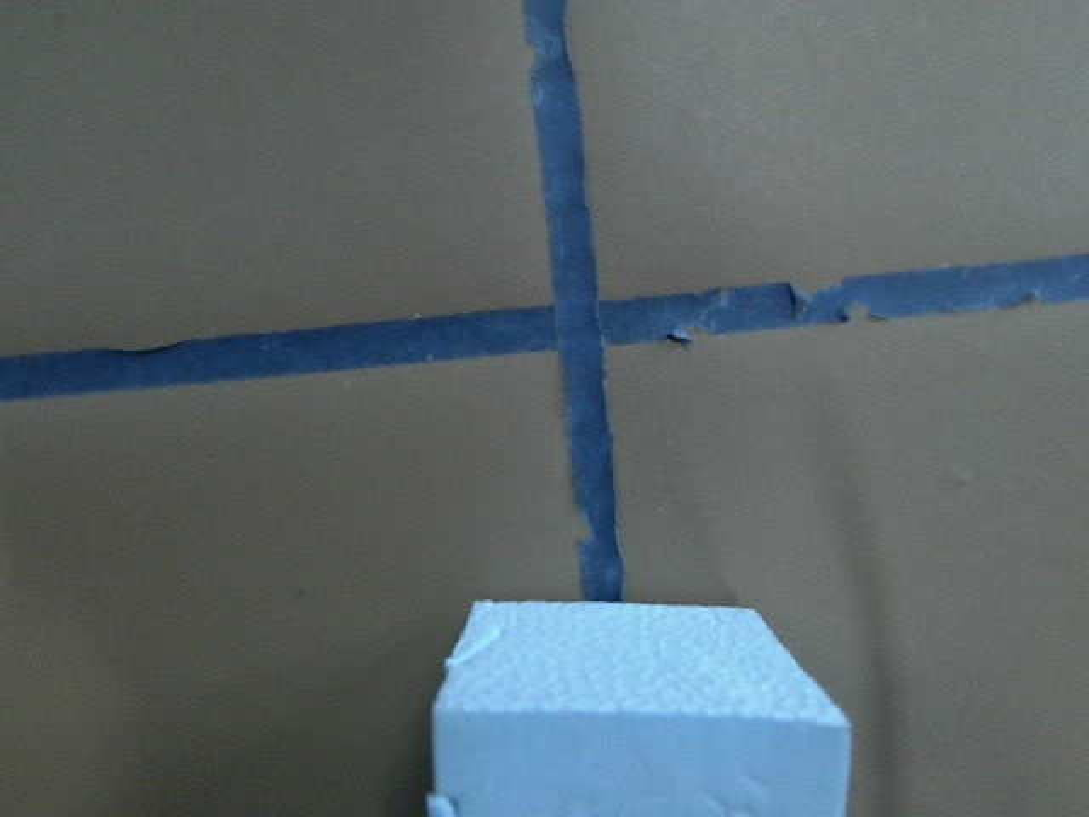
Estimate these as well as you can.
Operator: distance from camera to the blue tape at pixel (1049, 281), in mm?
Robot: 169 mm.
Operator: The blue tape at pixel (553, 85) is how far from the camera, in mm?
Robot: 170 mm.
